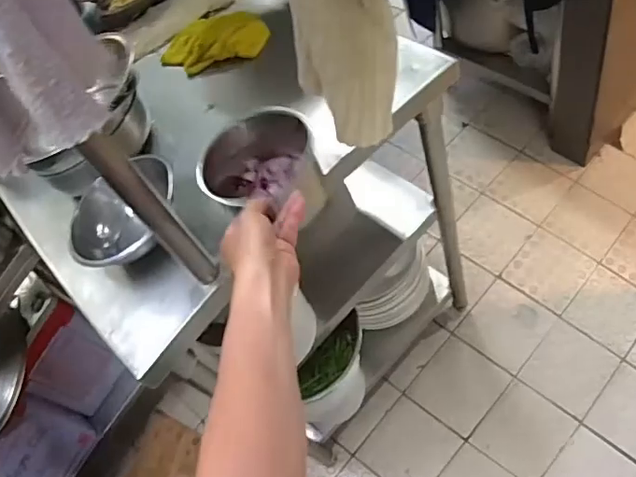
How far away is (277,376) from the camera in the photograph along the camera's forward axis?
17.23 inches

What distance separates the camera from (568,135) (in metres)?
1.508

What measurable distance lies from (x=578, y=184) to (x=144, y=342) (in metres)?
1.308

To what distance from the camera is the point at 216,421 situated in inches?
15.90

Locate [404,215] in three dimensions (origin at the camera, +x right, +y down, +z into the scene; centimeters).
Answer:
(32.0, -8.9, 214.2)

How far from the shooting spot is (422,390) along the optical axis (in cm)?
135.1

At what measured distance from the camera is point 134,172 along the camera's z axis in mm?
560

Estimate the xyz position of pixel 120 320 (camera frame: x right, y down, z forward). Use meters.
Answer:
(-0.260, 0.094, 0.713)

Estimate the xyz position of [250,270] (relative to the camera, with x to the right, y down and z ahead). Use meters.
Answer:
(-0.060, 0.027, 0.508)

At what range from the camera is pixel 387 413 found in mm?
1355

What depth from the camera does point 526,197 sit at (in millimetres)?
1576

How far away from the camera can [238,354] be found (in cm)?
45.5

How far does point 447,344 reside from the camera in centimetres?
139.1
